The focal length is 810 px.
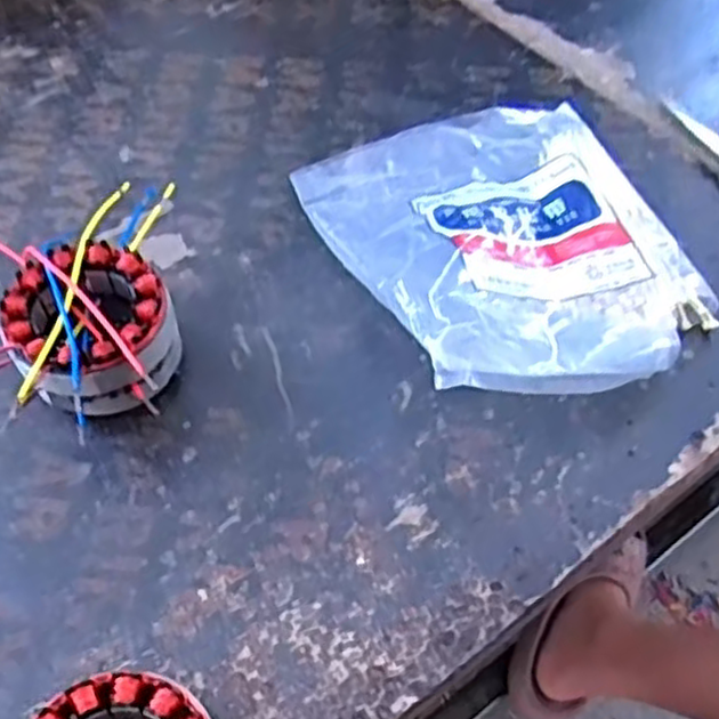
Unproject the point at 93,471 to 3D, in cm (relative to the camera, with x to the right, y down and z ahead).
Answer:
(-14.7, 6.4, 44.0)

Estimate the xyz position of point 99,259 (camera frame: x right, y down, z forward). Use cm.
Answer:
(-14.1, -4.9, 45.6)

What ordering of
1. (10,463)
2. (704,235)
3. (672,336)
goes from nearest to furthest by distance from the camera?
(10,463) < (672,336) < (704,235)

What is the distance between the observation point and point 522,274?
49.3cm

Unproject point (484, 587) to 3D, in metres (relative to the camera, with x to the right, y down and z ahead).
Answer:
(0.064, 0.117, 0.397)

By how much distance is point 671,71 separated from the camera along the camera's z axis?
67.1cm

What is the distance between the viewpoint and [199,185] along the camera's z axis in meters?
0.588

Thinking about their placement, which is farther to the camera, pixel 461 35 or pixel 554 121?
pixel 461 35

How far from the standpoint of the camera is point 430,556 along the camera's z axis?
1.342 feet

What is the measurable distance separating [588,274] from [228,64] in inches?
13.18

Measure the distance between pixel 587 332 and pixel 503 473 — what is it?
0.309 ft

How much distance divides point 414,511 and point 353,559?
0.043 metres

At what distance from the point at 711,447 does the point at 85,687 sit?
13.80 inches

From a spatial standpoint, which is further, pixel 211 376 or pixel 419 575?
pixel 211 376

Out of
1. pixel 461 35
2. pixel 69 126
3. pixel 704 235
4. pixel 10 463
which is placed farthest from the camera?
pixel 461 35

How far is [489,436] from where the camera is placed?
0.459m

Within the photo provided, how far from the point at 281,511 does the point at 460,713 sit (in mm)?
426

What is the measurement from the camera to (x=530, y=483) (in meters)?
0.439

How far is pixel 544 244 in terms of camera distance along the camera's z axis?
52.5 cm

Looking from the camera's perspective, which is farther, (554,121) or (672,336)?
(554,121)

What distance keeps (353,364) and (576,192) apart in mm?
187

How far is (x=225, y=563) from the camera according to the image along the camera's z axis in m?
0.405

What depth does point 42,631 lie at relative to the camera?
379 mm
